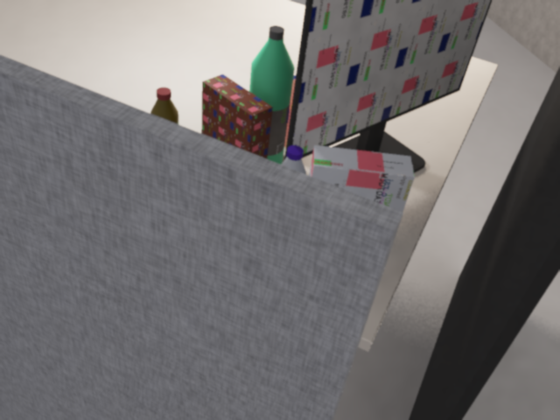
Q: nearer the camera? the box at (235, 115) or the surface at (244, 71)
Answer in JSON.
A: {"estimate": "box at (235, 115)"}
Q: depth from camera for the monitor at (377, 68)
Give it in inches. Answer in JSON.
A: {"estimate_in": 44.5}
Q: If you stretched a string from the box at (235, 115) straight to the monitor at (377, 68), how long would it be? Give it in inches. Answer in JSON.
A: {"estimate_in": 11.5}
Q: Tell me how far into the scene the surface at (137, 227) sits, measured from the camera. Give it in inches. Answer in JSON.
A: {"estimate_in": 19.3}
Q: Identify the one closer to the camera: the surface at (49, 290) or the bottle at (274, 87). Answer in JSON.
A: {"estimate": "surface at (49, 290)"}
